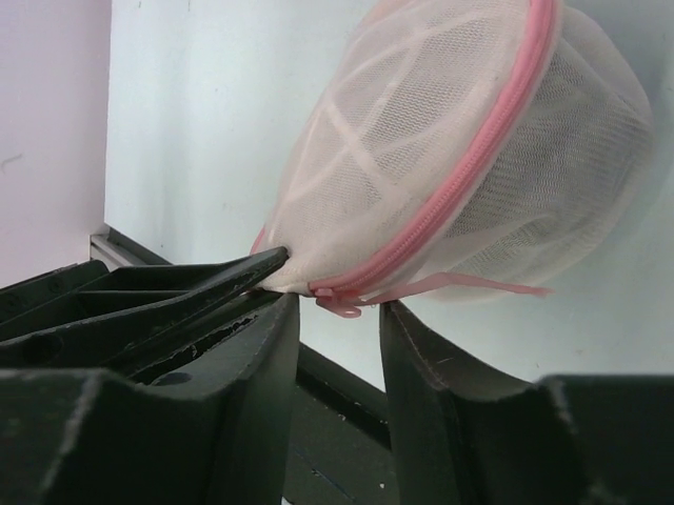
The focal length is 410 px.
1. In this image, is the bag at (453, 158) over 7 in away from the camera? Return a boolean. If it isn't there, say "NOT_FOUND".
false
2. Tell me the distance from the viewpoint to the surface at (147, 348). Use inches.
5.3 in
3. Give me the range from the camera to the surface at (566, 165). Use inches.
5.7 in
